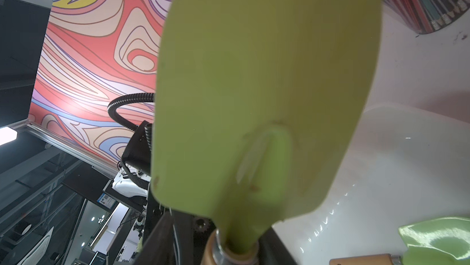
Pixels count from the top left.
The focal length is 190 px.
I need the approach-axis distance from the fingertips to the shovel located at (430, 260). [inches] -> 2.6 inches
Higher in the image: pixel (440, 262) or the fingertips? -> the fingertips
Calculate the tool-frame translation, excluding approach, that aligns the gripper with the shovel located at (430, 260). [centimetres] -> right: 25.1 centimetres, down: 15.2 centimetres
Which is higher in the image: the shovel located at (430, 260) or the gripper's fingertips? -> the gripper's fingertips
